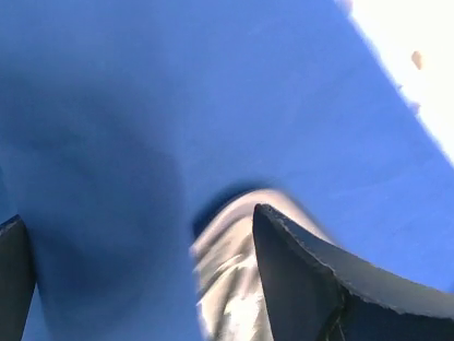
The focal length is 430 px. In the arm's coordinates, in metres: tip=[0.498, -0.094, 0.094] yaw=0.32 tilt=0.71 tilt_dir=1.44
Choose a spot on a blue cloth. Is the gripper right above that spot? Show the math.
Blue cloth: pixel (94, 57)
Spot straight below the gripper: (103, 163)
Gap right in the picture: about -0.006 m
Gap up in the picture: about 0.052 m
Picture right, in the arm's axes = (cos(yaw), sin(yaw)) = (cos(0.32), sin(0.32)) = (0.949, 0.315)
Picture up, in the arm's axes = (-sin(yaw), cos(yaw)) = (-0.315, 0.949)
Move = gap right * picture right + gap up * picture up = -0.006 * (0.949, 0.315) + 0.052 * (-0.315, 0.949) = (-0.022, 0.047) m
Target = tip + move = (0.498, -0.094) + (-0.022, 0.047) = (0.476, -0.047) m
Length of the move = sqrt((-0.022)^2 + 0.047^2) = 0.052 m
Lined up (within 0.02 m)? 0.052 >= 0.02, so no
